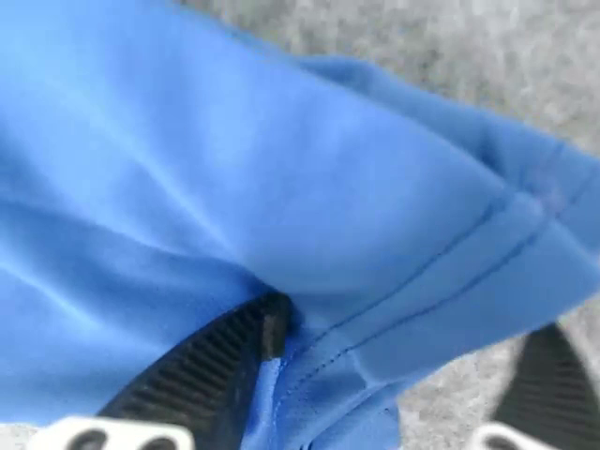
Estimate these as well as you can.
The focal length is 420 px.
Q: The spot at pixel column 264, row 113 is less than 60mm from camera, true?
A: nope
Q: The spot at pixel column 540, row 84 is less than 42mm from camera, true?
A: nope
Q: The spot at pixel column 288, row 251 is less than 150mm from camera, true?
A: yep
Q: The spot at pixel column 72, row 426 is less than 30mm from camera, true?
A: nope
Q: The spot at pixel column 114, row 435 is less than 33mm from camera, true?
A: nope
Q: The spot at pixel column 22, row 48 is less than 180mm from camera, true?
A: yep
